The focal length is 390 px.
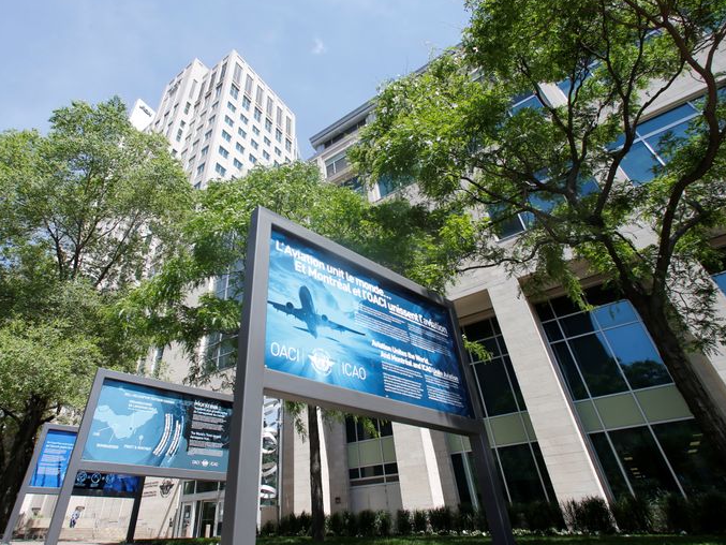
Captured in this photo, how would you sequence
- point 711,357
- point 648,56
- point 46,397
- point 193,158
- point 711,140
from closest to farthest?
1. point 711,140
2. point 648,56
3. point 711,357
4. point 46,397
5. point 193,158

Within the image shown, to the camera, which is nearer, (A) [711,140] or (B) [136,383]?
(A) [711,140]

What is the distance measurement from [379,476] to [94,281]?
18.3 m

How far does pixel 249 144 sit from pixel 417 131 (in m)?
53.9

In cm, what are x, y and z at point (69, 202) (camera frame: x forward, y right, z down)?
(1846, -1448, -347)

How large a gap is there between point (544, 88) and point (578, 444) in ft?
60.4

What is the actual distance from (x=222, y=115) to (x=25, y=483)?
53293 millimetres

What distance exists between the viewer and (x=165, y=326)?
13399 millimetres

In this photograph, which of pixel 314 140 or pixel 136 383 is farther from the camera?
pixel 314 140

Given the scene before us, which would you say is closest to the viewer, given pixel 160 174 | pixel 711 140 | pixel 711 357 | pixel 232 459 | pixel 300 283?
pixel 232 459

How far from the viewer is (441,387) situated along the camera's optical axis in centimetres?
646

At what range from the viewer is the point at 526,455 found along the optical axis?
16193 millimetres

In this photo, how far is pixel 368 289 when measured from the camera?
6212 mm

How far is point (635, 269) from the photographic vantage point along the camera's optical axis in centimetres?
911

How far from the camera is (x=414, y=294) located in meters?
7.13

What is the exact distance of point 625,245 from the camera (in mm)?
10379

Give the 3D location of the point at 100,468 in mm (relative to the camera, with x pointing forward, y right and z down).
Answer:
(9589, -6735, 5006)

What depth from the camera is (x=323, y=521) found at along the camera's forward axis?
1316cm

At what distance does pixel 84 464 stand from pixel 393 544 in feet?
25.7

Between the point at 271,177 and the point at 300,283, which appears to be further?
the point at 271,177

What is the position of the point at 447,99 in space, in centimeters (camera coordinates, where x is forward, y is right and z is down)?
(1161, 245, -506)

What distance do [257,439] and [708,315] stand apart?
10.9 m

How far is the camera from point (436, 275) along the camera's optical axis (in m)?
10.1
